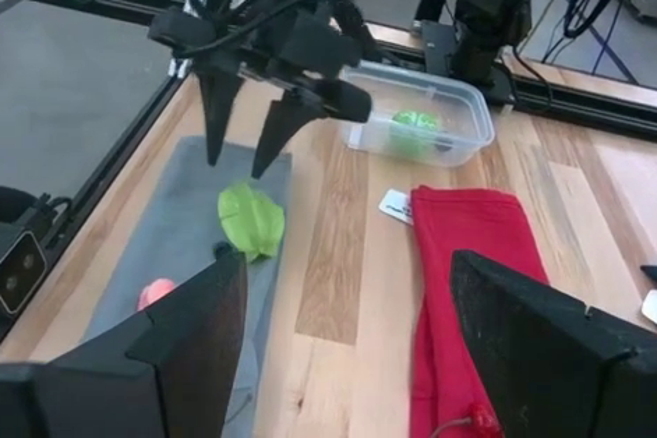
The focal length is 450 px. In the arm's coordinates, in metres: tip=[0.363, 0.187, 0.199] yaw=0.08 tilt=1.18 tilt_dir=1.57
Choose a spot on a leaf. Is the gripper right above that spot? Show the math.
Leaf: pixel (250, 219)
Where the gripper would land: below the image
Offset right in the image ≈ -0.022 m
Offset up in the image ≈ 0.176 m
Image right, in the arm's axes = (cos(yaw), sin(yaw)) = (cos(0.08), sin(0.08)) = (0.997, 0.080)
Image up, in the arm's axes = (-sin(yaw), cos(yaw)) = (-0.080, 0.997)
Move = offset right × image right + offset up × image up = -0.022 × (0.997, 0.080) + 0.176 × (-0.080, 0.997) = (-0.036, 0.174) m
Goal = tip + move = (0.363, 0.187) + (-0.036, 0.174) = (0.327, 0.361) m
Distance to move = √((-0.036)² + 0.174²) = 0.178 m
Lined up (within 0.02 m)? 0.178 ≥ 0.02, so no
